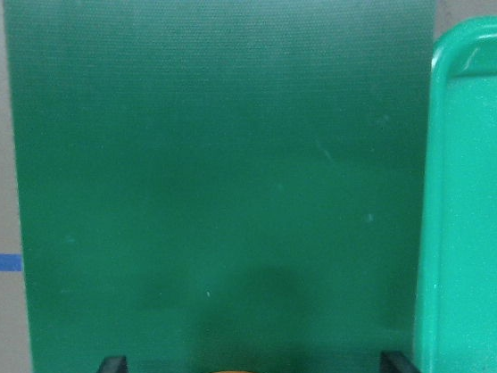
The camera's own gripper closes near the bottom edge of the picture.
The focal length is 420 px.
Input: How far away along the pointing direction is the green tray at (459, 343) from the gripper fingertips?
[1] 0.071 m
[2] 0.032 m
[3] 0.021 m
[4] 0.047 m
Output: [1]
Input: Should the TCP slide left or right to align with the green tray at (459, 343)?
[1] left
[2] right
Output: [2]
